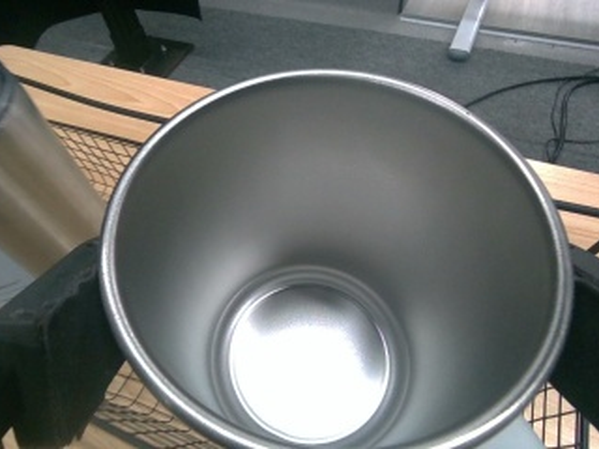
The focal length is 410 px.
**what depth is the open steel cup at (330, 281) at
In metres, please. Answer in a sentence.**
Its depth is about 0.122 meters.

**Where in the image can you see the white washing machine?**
I don't see any white washing machine in this image.

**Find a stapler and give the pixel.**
I can't find the stapler in this picture.

